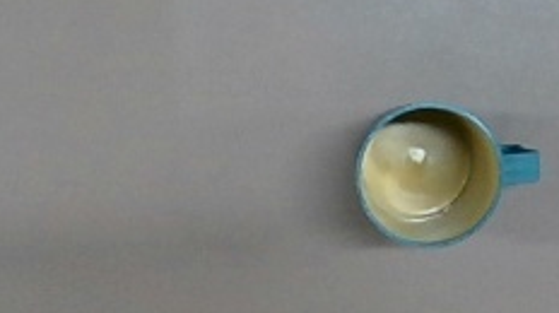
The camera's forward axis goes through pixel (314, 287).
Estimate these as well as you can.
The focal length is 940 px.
[request] How is the cup positioned relative to the camera? Give its x, y, z in centimeters, where the axes are x forward, y left, z up.
[reply] [61.1, -7.9, 7.4]
[request] Determine the 3D coordinates of the handle in the camera frame, defined as x forward, y left, z up, and express them in centimeters.
[reply] [58.7, -12.9, 7.9]
